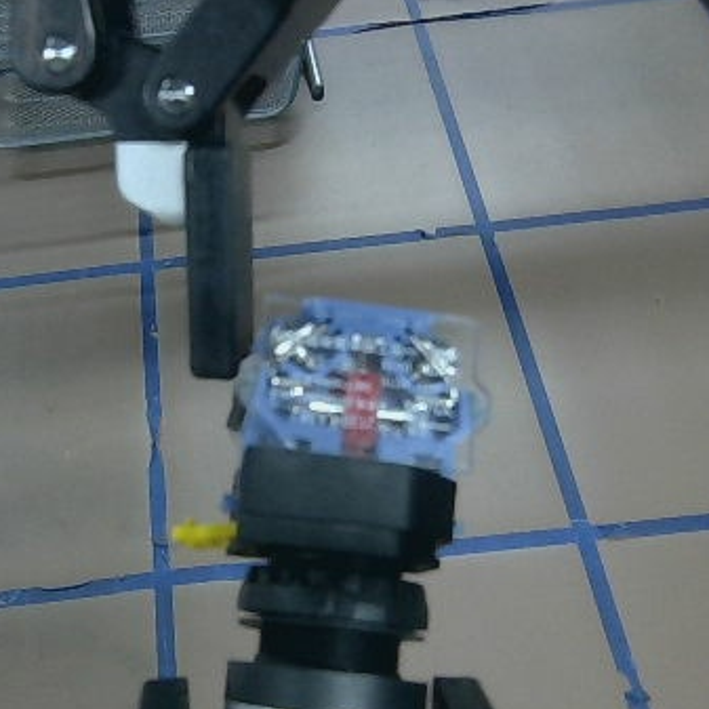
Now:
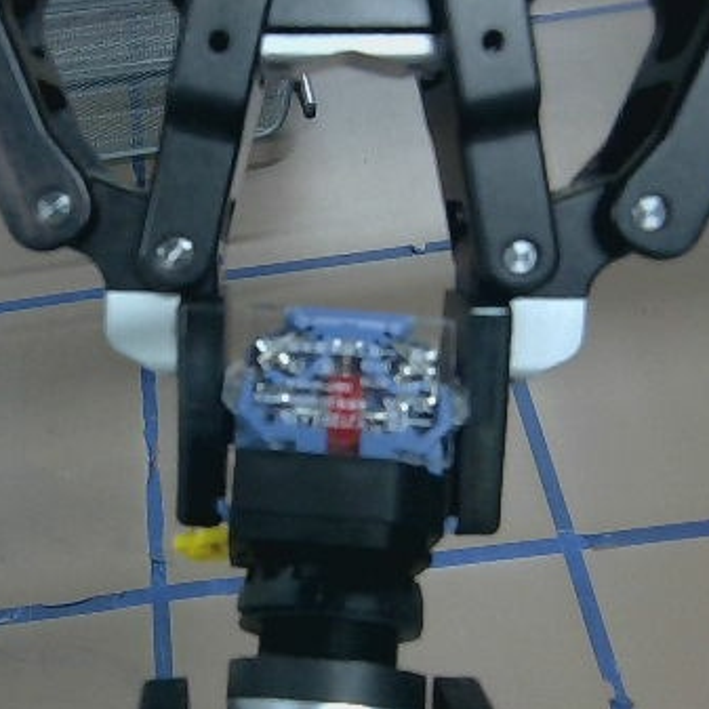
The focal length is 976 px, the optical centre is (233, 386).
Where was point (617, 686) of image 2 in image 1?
[632, 680]
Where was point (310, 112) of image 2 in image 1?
[317, 95]
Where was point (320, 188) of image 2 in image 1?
[328, 170]
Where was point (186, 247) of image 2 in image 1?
moved
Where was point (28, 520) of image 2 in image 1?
[25, 501]
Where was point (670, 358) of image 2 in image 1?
[684, 349]
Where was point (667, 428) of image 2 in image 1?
[682, 419]
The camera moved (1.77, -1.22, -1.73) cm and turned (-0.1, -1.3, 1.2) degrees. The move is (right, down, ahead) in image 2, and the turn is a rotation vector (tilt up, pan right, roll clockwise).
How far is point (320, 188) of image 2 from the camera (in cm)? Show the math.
Same point in image 1: (328, 170)
Lens distortion: small
Without the rotation = (328, 170) rotated by (0.1, 1.3, -1.2) degrees = (346, 166)
Shift in x = 346 - 320 = 26 px
Pixels from centre = 346 - 233 = 113 px
Depth = (focal length × move right - pixels from centre × move ahead) / shift = (976 × 1.77 - 113 × (-1.73)) / 26 = (1727.52 - (-195.49)) / 26 = 1923.01 / 26 = 74.0 cm
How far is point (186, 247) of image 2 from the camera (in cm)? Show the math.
Same point in image 1: it moved, so can't triangulate
Depth ≈ 15.0 cm
